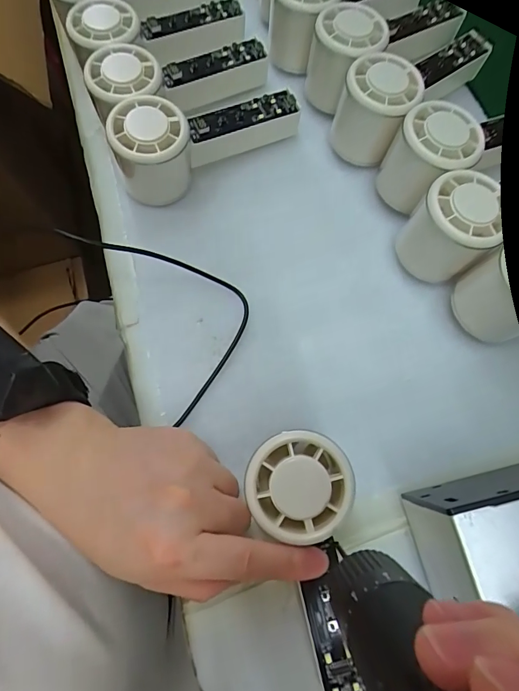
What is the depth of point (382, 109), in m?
0.29
